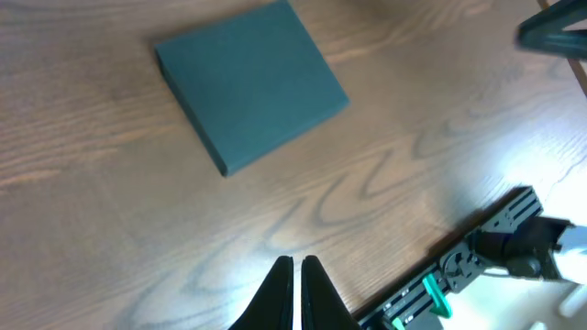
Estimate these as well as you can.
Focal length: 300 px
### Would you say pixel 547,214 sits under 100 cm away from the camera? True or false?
true

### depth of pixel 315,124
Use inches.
about 16.4 in

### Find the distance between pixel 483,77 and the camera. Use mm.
about 652 mm

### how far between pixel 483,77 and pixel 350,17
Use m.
about 0.334 m

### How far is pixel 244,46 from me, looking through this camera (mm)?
about 401 mm

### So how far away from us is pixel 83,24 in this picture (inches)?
about 16.6 in

